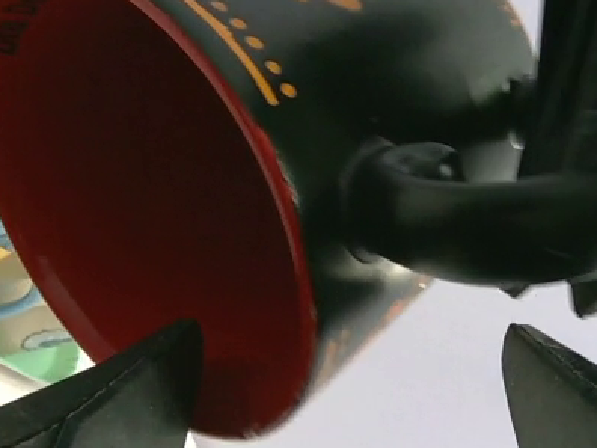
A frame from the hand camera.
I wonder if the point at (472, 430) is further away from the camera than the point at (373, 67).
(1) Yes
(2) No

1

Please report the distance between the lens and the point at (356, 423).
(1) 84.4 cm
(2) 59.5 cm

1

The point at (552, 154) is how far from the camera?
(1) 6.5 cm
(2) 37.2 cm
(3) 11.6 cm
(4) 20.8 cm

3

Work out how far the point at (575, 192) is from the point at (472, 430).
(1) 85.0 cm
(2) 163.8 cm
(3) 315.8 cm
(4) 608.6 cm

1

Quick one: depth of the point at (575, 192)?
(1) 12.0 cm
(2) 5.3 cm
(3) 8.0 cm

3

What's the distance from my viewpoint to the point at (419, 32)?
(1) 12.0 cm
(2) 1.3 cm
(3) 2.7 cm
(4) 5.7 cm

1

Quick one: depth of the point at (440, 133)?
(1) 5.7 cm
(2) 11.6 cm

2

